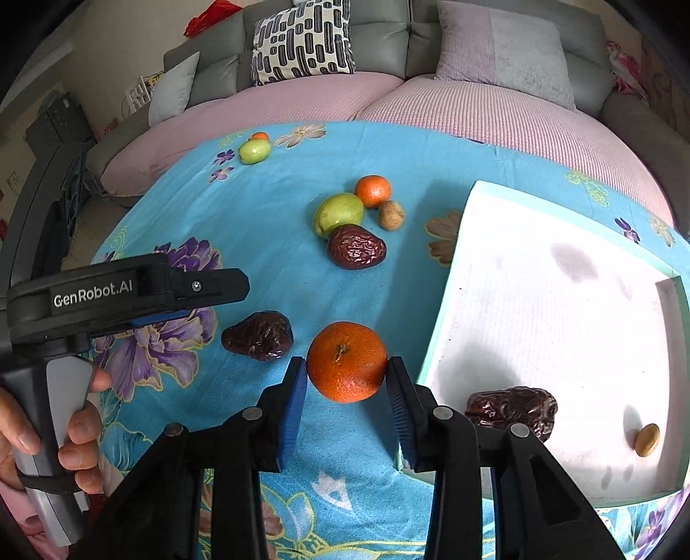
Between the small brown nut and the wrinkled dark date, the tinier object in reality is the small brown nut.
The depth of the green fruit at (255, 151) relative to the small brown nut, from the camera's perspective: farther.
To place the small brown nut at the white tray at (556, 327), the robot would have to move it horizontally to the right in the image.
